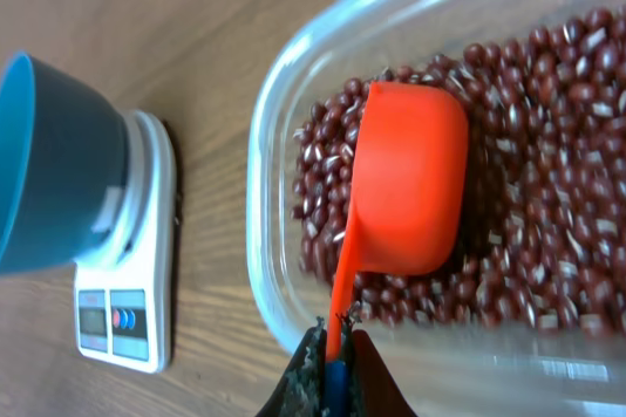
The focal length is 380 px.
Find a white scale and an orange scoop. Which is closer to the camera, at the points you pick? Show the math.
White scale: pixel (122, 277), depth ≈ 31.0 cm
Orange scoop: pixel (412, 148), depth ≈ 10.1 cm
Depths: 10.1 < 31.0
Closer: orange scoop
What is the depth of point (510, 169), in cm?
12.3
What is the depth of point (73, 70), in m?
0.57
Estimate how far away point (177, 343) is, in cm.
28.6
